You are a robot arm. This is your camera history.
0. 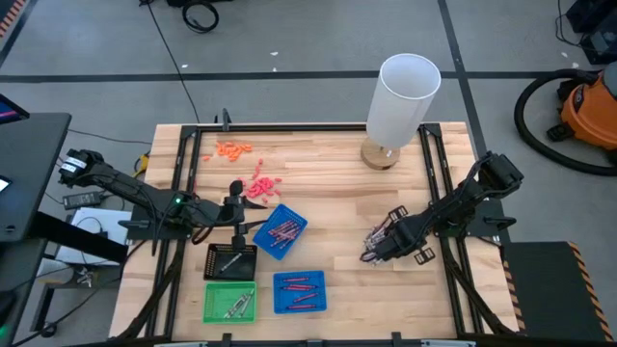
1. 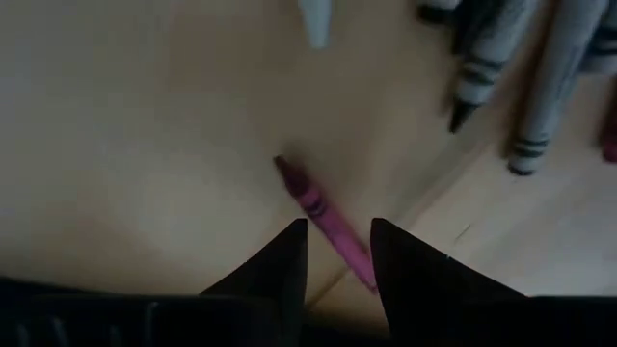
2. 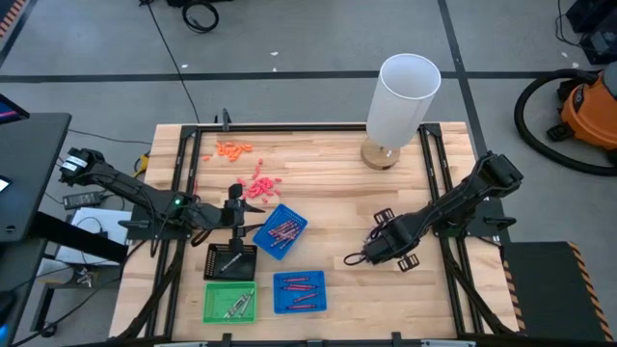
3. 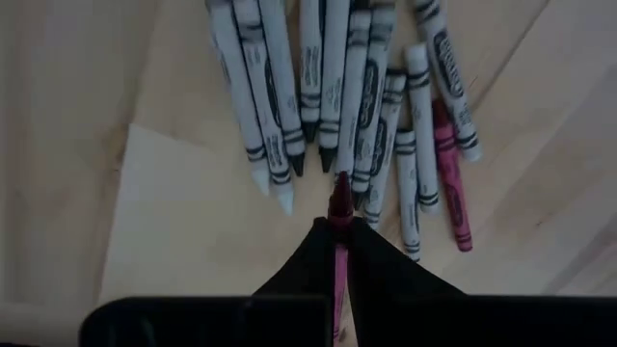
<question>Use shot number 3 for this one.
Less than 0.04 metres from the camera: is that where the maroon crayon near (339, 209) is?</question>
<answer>No.</answer>
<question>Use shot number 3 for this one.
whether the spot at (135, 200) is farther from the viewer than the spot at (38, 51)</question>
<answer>Yes.</answer>
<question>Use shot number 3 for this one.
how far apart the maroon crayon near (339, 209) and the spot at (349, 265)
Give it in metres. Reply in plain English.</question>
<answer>0.020 metres or so.</answer>
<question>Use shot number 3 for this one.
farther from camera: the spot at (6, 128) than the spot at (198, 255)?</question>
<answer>No.</answer>
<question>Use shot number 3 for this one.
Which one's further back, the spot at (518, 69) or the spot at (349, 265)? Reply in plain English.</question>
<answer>It's the spot at (518, 69).</answer>
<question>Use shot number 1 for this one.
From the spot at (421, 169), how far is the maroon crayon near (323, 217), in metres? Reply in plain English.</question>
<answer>approx 0.038 metres</answer>
